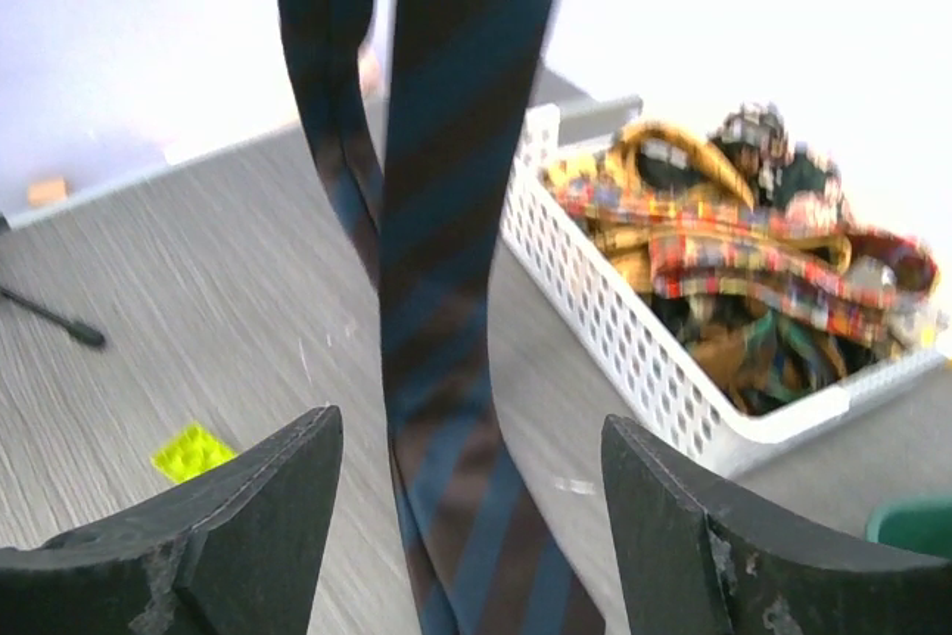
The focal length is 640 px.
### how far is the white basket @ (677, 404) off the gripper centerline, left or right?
Approximately 114 mm right.

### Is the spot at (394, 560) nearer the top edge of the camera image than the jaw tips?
Nope.

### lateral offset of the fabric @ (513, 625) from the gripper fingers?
It's 20 mm right.

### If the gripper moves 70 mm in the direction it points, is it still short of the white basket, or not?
yep

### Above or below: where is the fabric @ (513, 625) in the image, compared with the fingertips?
In the image, the fabric @ (513, 625) is below the fingertips.

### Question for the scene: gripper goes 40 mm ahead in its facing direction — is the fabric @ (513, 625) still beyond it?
nope

